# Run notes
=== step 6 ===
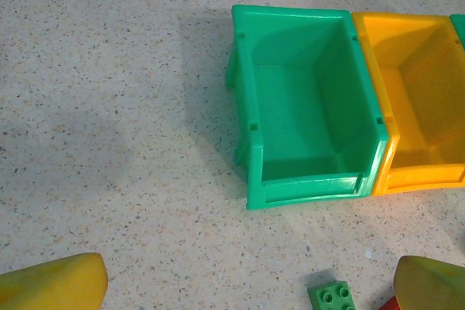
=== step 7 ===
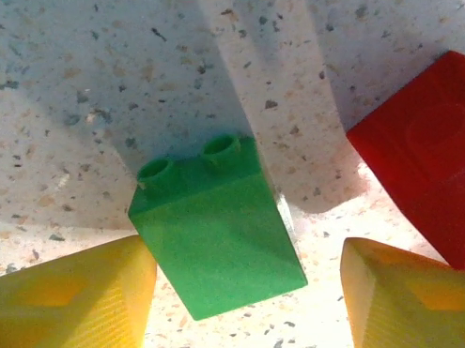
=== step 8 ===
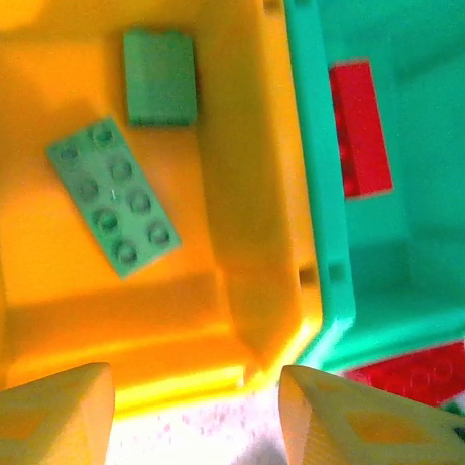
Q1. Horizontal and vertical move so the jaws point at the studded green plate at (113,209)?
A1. Left: 35 mm and up: 10 mm.

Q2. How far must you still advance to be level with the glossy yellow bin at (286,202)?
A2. 49 mm.

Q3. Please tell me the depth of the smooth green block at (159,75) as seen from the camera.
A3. 173 mm.

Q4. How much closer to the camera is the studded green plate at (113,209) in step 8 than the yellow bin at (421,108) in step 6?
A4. 191 mm.

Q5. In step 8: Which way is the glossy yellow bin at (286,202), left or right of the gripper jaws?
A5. Right.

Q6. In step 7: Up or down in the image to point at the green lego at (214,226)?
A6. Up.

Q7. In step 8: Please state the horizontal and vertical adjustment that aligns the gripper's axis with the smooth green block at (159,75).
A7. Left: 18 mm and up: 59 mm.

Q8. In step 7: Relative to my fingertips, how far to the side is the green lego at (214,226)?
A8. Left: 7 mm.

